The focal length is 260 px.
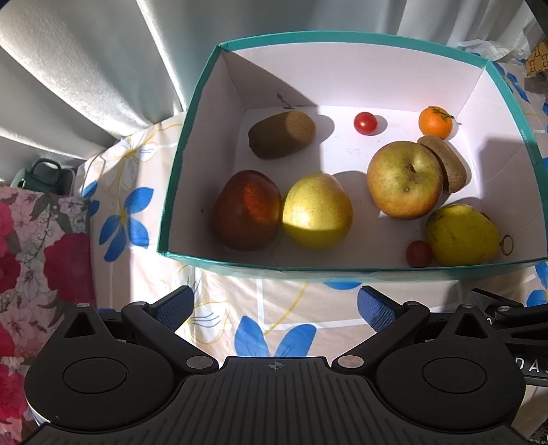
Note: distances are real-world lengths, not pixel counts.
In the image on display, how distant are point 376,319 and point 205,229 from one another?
0.152 metres

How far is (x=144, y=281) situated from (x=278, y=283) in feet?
0.502

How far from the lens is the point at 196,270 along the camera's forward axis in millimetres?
252

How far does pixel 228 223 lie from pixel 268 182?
0.048 m

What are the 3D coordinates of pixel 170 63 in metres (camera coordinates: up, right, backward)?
(0.184, -0.117, -0.232)

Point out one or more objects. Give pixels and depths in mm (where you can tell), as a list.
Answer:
- pink floral cushion (41,253)
- teal box (178,161): 167 mm
- green-red apple (404,180): 184 mm
- dark red apple (247,211): 193 mm
- mandarin (435,122): 219 mm

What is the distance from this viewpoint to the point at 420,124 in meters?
0.236

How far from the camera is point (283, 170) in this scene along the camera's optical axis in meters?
0.265

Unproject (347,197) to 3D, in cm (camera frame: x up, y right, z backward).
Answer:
(2.3, 6.1, -20.7)

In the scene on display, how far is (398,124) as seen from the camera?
259 millimetres

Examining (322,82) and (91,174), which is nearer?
(322,82)

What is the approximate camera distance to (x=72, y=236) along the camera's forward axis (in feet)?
0.857

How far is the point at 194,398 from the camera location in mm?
46

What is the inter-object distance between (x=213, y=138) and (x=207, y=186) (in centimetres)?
4.6

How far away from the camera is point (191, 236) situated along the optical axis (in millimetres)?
187

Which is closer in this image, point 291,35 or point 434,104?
point 291,35

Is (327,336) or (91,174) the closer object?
(327,336)

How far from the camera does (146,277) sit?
0.856 feet
